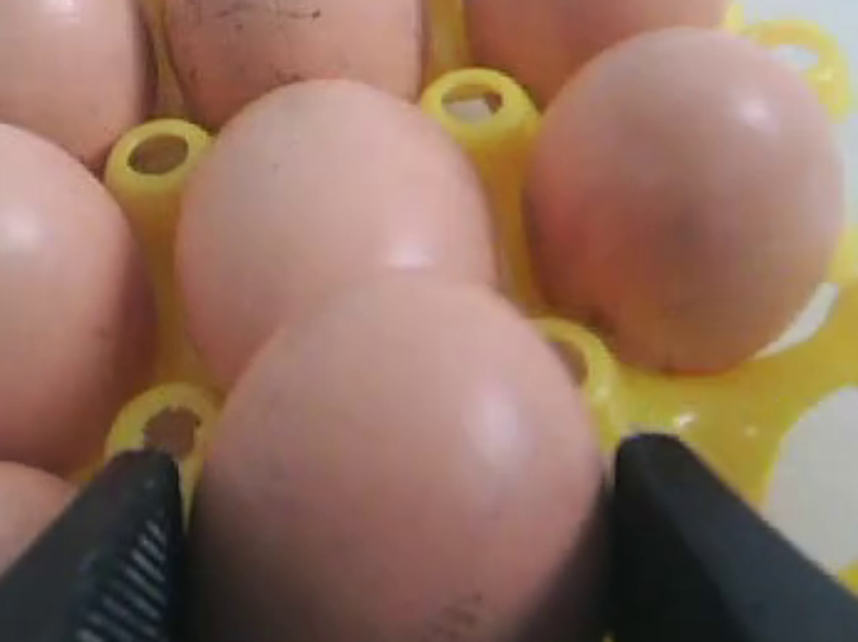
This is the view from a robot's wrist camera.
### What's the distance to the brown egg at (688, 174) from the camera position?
15 cm

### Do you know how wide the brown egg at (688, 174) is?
4 cm

